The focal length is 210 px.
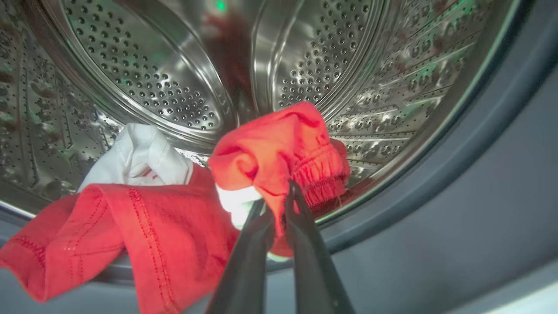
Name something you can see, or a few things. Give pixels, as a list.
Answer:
- clothes [279, 144]

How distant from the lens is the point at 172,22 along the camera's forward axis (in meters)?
0.30
